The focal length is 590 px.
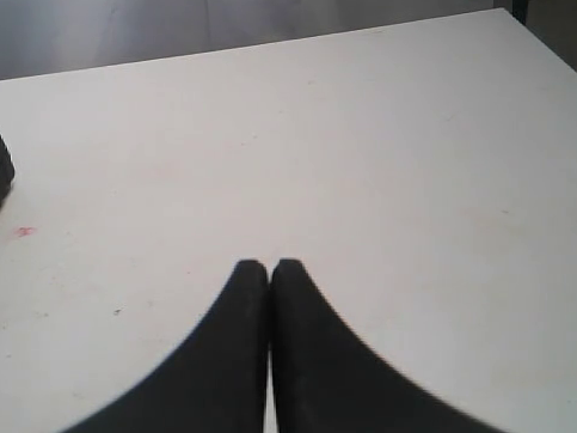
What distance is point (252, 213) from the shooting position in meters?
0.43

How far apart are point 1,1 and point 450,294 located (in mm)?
707

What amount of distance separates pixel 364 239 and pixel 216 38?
0.50 meters

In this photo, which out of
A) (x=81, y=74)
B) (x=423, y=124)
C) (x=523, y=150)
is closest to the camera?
(x=523, y=150)

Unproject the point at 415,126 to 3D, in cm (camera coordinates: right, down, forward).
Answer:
(10.7, -7.6, 49.9)

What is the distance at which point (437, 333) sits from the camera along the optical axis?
33.6cm

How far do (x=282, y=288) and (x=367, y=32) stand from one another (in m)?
0.60

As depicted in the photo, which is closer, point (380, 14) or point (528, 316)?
point (528, 316)

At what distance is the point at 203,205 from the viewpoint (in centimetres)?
44.3

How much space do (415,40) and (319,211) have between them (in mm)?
299

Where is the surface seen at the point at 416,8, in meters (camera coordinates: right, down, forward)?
(0.175, -0.284, 0.801)

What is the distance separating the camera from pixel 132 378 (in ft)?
1.08

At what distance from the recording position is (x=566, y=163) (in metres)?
0.44

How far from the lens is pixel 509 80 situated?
543 millimetres

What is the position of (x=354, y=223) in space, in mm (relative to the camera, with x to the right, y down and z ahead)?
(45, 4, 412)

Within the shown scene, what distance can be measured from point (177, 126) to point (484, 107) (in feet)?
0.90

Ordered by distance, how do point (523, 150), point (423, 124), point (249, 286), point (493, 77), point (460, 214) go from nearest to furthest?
point (249, 286) < point (460, 214) < point (523, 150) < point (423, 124) < point (493, 77)

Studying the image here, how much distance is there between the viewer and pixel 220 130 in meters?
0.53

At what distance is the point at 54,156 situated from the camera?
517 millimetres

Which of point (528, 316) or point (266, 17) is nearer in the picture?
point (528, 316)

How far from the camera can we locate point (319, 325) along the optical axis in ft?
0.29

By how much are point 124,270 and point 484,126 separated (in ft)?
1.01

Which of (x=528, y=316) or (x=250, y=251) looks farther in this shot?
(x=250, y=251)
